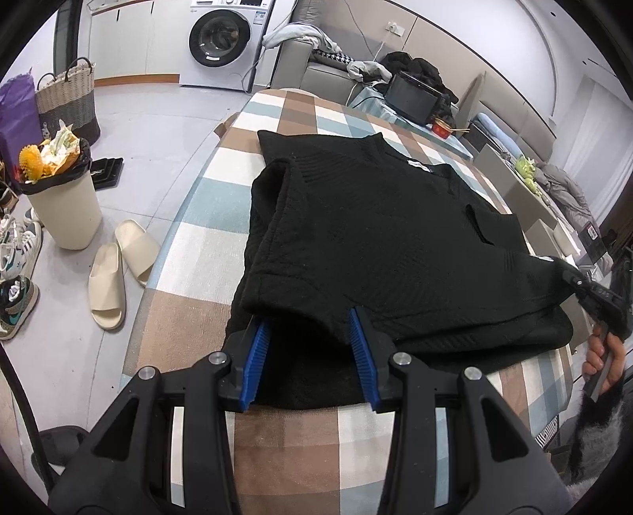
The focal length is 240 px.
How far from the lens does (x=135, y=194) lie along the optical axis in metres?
0.919

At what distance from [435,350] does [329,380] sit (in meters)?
0.094

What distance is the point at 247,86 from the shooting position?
1913 mm

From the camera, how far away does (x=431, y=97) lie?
40.79 inches

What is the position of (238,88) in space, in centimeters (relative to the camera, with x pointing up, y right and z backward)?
(155.0, -66.9, -191.7)

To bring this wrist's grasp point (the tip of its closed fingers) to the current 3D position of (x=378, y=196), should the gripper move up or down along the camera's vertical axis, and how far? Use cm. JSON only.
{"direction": "up", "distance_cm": 10.4}

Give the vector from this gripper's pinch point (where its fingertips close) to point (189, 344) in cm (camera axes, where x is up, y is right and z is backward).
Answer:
(-3.7, -9.0, -3.0)

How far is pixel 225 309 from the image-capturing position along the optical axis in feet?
0.619

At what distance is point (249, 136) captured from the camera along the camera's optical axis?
366 mm

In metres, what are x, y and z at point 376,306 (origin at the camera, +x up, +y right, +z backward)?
(-0.046, 0.054, -0.186)

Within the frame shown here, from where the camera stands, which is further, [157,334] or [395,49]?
[395,49]

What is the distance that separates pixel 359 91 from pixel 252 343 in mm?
2095

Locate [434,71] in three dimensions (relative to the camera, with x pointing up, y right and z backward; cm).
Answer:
(176.0, 125.7, -170.4)

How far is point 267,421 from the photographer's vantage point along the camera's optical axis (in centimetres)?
14.3

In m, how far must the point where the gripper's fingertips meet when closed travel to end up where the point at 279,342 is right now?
0.041

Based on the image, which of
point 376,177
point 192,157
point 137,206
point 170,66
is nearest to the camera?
point 376,177

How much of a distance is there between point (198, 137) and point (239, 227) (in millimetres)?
1419

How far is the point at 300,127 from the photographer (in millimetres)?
439

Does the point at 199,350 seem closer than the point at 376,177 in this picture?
Yes

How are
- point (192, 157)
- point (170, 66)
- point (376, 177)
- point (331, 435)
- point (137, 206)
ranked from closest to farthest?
point (331, 435) < point (376, 177) < point (137, 206) < point (192, 157) < point (170, 66)

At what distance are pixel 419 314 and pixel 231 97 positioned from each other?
7.616 ft

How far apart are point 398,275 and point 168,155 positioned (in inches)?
54.78

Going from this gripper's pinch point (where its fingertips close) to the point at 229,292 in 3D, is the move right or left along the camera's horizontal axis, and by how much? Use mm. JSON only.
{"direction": "left", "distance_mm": 67}

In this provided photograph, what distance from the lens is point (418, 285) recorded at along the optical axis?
21.4 cm

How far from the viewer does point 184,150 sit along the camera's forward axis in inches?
47.49

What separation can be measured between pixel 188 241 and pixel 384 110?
133.6 cm
